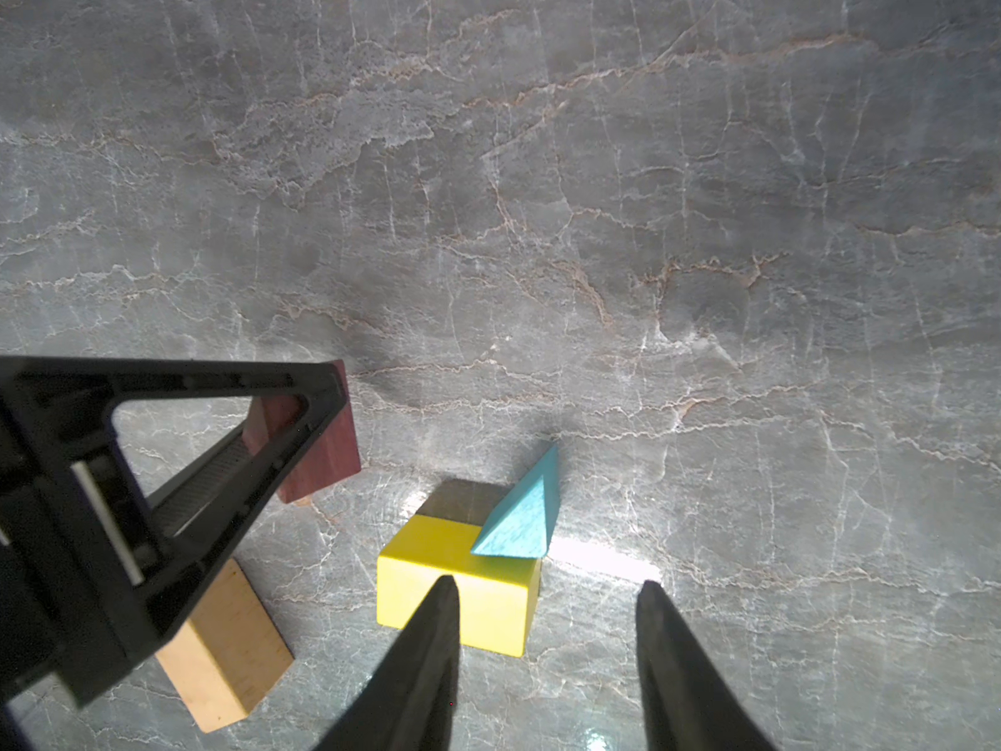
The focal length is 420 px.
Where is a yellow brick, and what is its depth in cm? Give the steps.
Position in the image: (427, 551)
Edge pixels: (378, 563), (535, 601)
Size in pixels = √((535 − 378)² + (601 − 563)²) = 162 px
Real size ≈ 6.2 cm
Depth = focal length × real size ÷ size in pixels = 420 × 6.2 ÷ 162 = 16.1 cm
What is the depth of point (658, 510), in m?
0.170
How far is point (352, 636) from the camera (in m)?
0.208
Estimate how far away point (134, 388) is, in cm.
10.1
